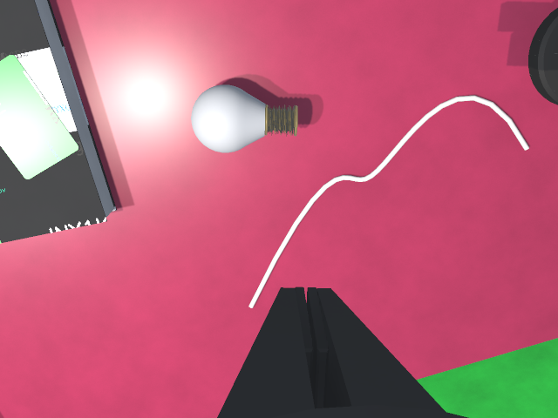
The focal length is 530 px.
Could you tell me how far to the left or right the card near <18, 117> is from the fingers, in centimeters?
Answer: About 20.7 cm to the left, I think.
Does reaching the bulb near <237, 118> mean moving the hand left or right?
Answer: Should be left.
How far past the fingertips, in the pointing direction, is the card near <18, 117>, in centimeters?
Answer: Roughly 31.3 cm.
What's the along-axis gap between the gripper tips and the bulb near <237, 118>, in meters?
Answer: 0.294 m forward.
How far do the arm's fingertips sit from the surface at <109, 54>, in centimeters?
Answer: Estimated at 37.6 cm.
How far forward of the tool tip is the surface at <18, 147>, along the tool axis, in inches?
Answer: About 12.4 in, forward only.
